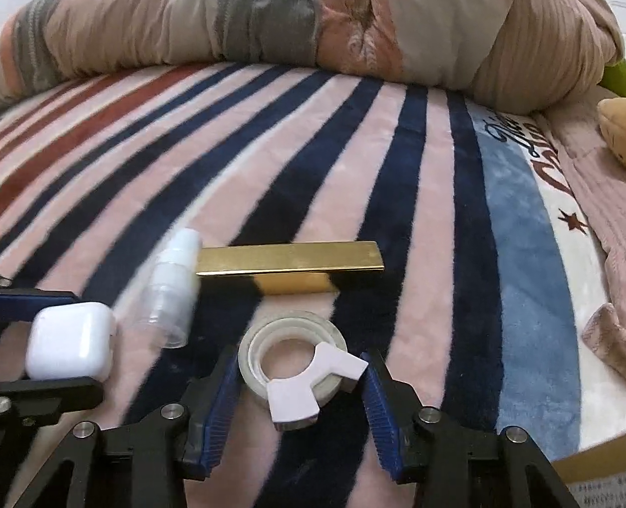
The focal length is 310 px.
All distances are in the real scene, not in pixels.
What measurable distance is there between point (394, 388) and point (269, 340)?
5.2 centimetres

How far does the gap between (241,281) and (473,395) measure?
122 mm

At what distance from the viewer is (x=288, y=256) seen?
144 mm

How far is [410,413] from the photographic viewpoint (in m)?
0.077

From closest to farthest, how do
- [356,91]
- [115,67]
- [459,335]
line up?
[459,335]
[356,91]
[115,67]

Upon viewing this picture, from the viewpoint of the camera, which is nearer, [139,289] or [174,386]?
[174,386]

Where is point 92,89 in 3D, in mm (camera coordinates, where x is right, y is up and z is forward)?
(-380, 302, 378)

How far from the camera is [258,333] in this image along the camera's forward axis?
0.384ft

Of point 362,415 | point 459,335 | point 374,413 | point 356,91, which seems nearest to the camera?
point 374,413

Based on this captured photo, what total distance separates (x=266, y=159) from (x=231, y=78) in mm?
246

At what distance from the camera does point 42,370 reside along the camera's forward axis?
0.090 metres

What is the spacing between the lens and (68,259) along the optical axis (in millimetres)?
149

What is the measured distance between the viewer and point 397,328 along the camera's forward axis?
139 millimetres

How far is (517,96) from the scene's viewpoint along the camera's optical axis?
1.161 feet

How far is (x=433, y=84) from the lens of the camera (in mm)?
406

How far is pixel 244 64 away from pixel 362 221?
39.5 centimetres

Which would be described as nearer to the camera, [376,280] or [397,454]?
[397,454]

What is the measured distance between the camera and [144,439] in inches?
2.30

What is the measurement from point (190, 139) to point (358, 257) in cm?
19.5

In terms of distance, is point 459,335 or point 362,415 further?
point 459,335

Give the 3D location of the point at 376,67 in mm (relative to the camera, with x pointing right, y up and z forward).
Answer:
(95, 272, 380)

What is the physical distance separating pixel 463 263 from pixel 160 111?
1.114ft

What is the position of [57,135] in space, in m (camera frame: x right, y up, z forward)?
(-0.318, 0.160, 0.267)
